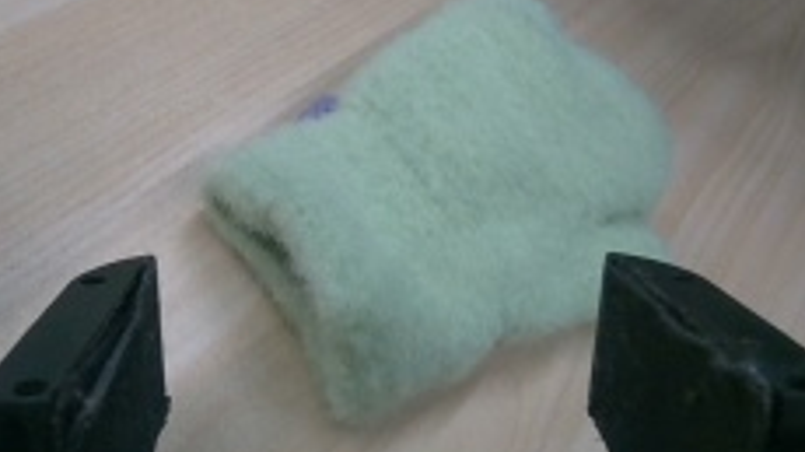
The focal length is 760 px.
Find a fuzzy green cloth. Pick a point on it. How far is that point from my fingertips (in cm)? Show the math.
Where the fingertips would meet: at (386, 303), depth ~ 11.4 cm
Fuzzy green cloth: at (421, 215), depth ~ 14.9 cm
Ahead = object depth - fingertip depth = 14.9 - 11.4 = 3.5 cm
Right of the fingertips ~ 1.0 cm
Down from the fingertips ~ -1.5 cm
Straight-line distance = sqrt(ahead**2 + right**2 + down**2) = sqrt(3.5**2 + 1.0**2 + (-1.5)**2) = 3.9 cm
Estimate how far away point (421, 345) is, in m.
0.136
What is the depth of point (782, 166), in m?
0.233
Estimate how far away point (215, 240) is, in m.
0.154
